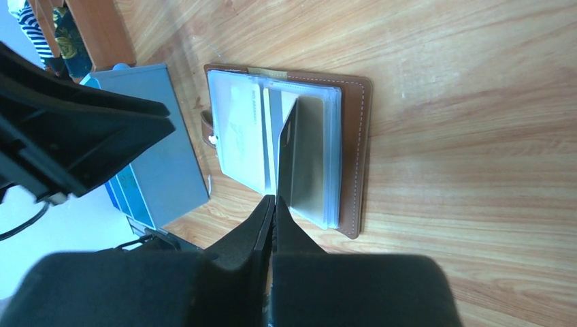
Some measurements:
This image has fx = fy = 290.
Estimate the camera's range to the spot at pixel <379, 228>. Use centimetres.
18.1 cm
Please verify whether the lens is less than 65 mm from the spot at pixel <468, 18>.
Nope
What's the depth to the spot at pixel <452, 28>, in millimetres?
118 mm
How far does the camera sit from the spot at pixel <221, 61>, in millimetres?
242 mm
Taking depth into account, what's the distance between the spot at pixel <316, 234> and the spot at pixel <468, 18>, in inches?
6.7 in
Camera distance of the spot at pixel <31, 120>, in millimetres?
184 mm
